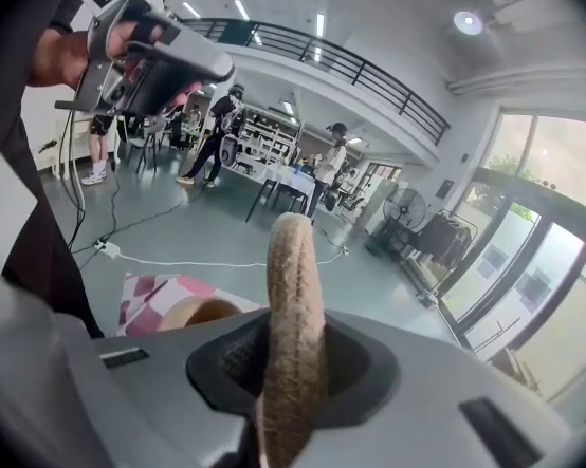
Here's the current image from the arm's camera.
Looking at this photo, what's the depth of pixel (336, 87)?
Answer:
2.49 meters
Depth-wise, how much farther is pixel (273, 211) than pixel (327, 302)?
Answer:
1.24 meters
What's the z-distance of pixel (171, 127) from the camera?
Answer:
3.08 meters
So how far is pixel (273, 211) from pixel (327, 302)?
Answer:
1.75 meters
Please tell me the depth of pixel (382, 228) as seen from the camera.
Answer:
3.92 meters
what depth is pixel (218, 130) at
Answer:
1.94 meters
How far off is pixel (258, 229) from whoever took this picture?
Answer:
2.02 meters
